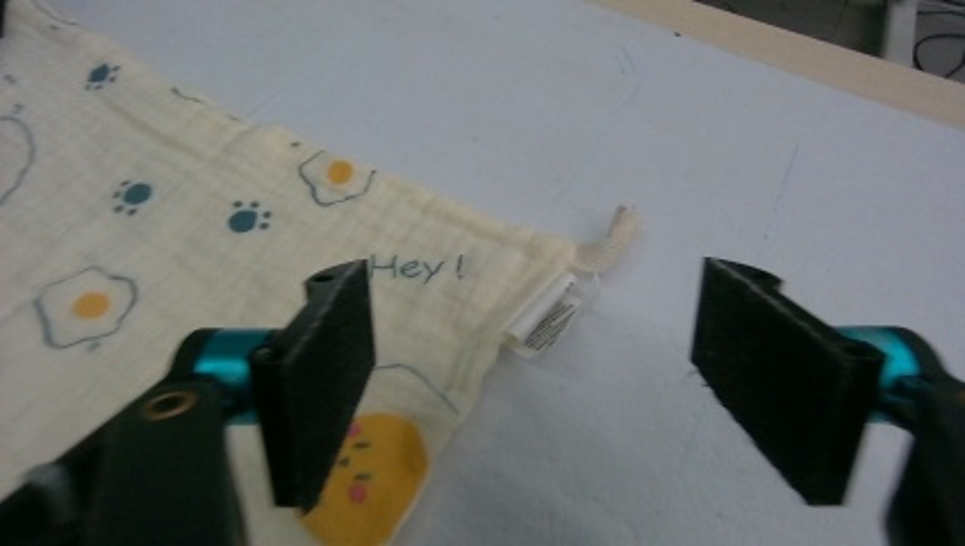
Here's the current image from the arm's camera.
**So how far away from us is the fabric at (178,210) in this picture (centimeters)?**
17.9

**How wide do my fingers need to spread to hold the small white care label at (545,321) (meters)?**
0.014

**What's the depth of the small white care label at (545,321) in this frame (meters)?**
0.157

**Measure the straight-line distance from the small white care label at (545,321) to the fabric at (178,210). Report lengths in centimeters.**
13.7

